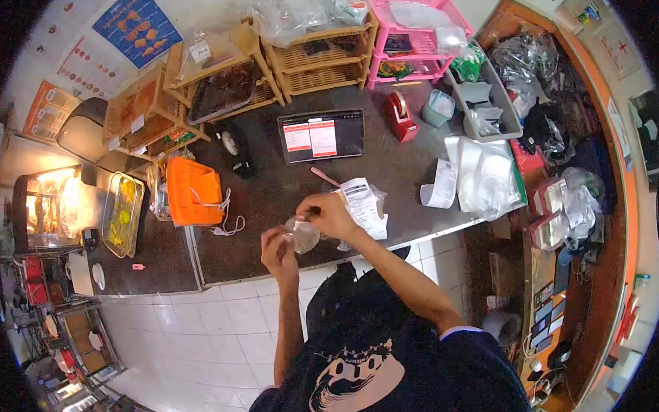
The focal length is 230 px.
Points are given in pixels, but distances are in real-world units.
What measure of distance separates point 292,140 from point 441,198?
1.635ft

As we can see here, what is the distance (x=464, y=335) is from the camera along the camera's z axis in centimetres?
28.7

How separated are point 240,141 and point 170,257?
1.736 ft

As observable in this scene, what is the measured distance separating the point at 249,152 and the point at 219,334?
158.6 cm

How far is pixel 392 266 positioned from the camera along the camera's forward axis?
1.376 ft

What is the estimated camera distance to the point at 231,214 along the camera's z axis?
729 mm

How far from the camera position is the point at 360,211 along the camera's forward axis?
59.5 cm

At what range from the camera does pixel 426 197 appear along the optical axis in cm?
67.5

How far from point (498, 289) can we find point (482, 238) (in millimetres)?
427

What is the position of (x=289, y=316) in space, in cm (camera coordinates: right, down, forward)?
(-8.6, 23.7, 43.8)

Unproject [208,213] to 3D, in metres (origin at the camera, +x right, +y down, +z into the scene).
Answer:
(-0.371, 0.023, 0.625)

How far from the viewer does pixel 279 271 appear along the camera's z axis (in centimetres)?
44.5

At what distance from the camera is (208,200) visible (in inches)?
23.68

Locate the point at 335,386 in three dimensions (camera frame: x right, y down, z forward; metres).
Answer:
(0.007, 0.226, 0.217)

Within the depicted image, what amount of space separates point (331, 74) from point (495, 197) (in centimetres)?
76.1

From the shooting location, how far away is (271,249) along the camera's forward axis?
0.46 meters

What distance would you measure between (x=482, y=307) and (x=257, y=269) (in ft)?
5.23

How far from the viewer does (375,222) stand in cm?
59.8

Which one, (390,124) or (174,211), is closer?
(174,211)

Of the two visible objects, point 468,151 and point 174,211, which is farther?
point 468,151
